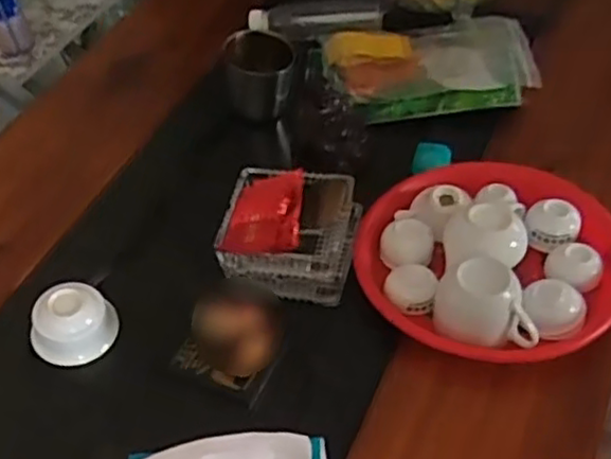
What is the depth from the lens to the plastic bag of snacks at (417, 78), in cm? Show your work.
Edge pixels: (334, 81), (534, 59)
Actual size parallel to the image plane ≈ 25.3 cm
Apparent size = √((534 - 334)² + (81 - 59)²) = 201 px
Focal length ≈ 730 px
Distance from the camera = focal length × actual size / apparent size = 730 × 25.3 / 201 = 91.9 cm
